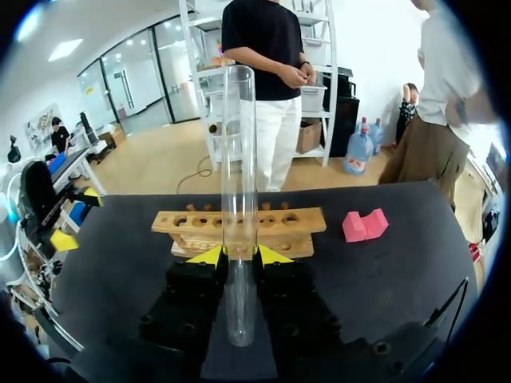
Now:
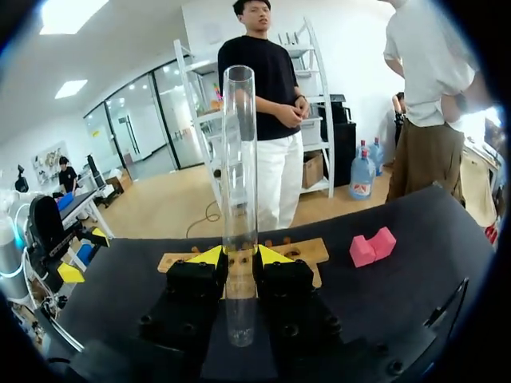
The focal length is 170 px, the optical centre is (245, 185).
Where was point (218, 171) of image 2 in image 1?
[214, 127]
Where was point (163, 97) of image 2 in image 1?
[162, 52]
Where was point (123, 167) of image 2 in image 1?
[116, 122]
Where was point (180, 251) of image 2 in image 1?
[175, 210]
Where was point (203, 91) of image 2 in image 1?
[205, 47]
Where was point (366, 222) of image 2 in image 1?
[359, 199]
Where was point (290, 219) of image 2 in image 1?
[281, 180]
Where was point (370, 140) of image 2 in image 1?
[372, 119]
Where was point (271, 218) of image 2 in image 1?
[263, 177]
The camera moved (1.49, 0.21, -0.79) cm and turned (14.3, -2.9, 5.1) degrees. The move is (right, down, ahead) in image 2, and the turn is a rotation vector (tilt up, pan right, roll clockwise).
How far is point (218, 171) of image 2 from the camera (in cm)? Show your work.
In image 1: (214, 127)
Lens distortion: small
With the camera's turn undone = (214, 127) rotated by (-14.3, 2.9, -5.1) degrees = (221, 174)
Shift in x = 221 - 218 = 3 px, too small to triangulate
Depth ≈ 150.2 cm
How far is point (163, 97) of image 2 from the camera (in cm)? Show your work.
In image 1: (162, 52)
Lens distortion: too large to triangulate
Depth ≈ 274.4 cm
